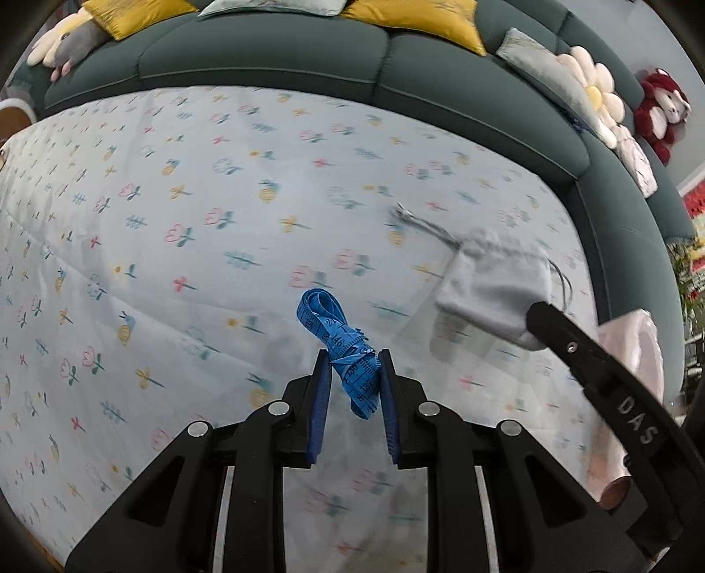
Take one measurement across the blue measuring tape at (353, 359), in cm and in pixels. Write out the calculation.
True size: about 6.0 cm
Edges: (309, 289), (377, 405)
Apparent size = sqrt((377 - 309)^2 + (405 - 289)^2) = 134 px
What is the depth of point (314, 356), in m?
0.147
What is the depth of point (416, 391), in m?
0.088
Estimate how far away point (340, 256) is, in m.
0.172
